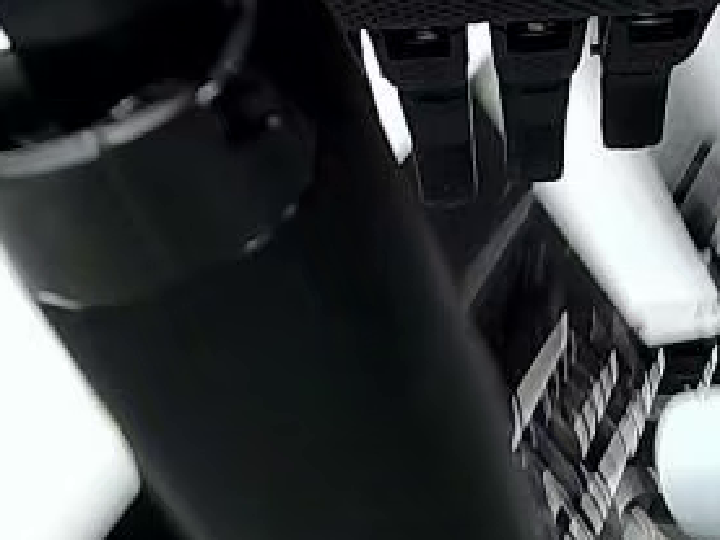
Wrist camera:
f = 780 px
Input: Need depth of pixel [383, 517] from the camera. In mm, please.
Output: Roughly 77 millimeters from the viewpoint.
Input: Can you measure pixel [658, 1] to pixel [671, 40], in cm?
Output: Looks like 4.9 centimeters.
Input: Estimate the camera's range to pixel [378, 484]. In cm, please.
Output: It's 7.5 centimeters away.
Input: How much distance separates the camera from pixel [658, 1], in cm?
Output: Around 8.2 centimeters.
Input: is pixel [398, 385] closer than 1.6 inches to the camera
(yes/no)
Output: no
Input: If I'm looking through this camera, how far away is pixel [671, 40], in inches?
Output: Its depth is about 5.0 inches.
